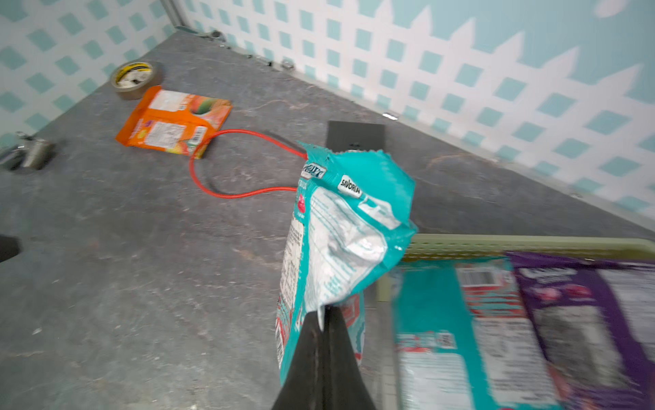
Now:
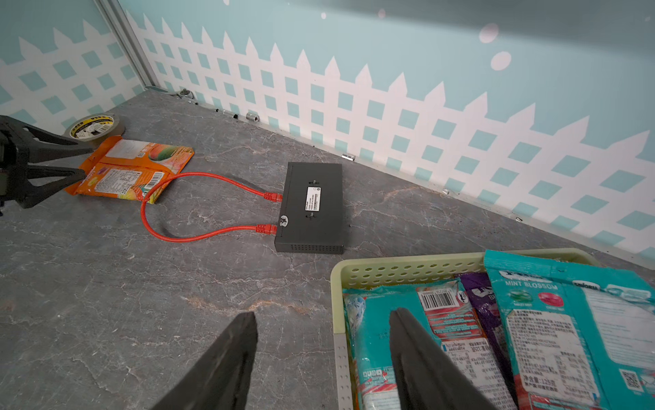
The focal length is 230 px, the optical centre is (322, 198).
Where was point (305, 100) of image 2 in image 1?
[348, 48]
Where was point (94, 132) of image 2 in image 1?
[135, 81]
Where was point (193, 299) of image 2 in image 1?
[243, 251]
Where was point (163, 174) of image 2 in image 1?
[205, 129]
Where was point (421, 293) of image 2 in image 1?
[460, 270]
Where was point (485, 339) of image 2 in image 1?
[526, 320]
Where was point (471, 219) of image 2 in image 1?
[521, 193]
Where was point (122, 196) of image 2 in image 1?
[170, 150]
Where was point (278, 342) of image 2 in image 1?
hidden
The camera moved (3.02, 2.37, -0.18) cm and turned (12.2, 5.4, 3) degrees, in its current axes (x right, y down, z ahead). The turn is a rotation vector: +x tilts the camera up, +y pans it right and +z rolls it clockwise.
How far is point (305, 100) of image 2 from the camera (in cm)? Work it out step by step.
Match in image 1: (348, 48)
Lens distortion: small, but non-square pixels can throw off triangulation
Estimated depth ≈ 48.3 cm
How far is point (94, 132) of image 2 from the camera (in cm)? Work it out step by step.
Match in image 1: (135, 81)
Lens distortion: small, but non-square pixels can throw off triangulation
Estimated depth ≈ 49.7 cm
